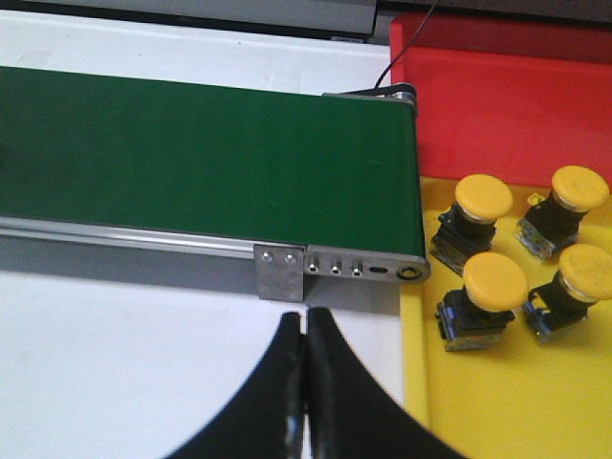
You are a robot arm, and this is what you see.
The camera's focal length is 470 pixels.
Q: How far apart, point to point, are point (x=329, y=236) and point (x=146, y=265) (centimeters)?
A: 15.8 centimeters
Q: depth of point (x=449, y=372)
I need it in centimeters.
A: 32.4 centimeters
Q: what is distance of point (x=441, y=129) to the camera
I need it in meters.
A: 0.477 meters
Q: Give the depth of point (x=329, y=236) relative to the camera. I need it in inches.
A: 12.0 inches
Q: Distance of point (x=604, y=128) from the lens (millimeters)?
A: 483 millimeters
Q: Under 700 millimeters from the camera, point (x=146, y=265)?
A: yes
